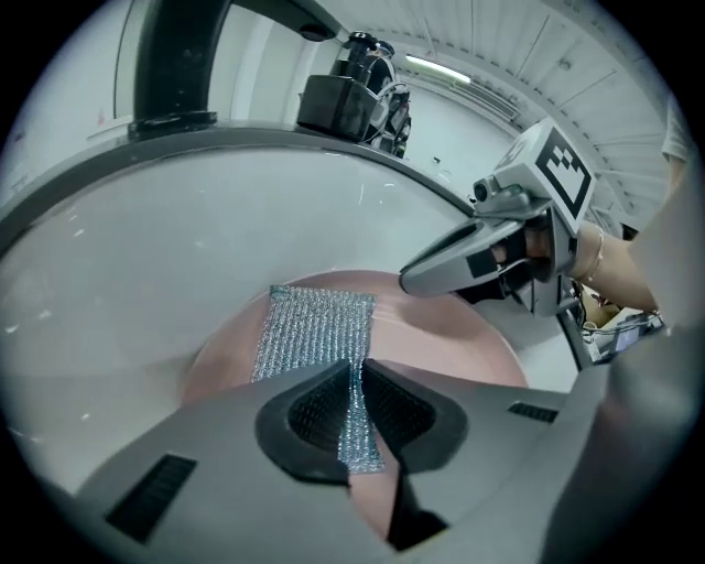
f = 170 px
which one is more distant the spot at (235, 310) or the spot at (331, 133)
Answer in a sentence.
When the spot at (235, 310) and the spot at (331, 133) are compared by camera distance, the farther is the spot at (331, 133).

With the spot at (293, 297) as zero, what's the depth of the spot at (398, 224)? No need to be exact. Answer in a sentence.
Compared with the spot at (293, 297), the spot at (398, 224) is farther from the lens by 7 centimetres.

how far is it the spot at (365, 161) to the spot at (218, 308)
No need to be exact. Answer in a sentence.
distance from the spot at (365, 161) to the spot at (218, 308) is roughly 21 centimetres

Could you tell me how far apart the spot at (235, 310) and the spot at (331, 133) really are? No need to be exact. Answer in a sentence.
The straight-line distance between the spot at (235, 310) and the spot at (331, 133) is 21 centimetres.

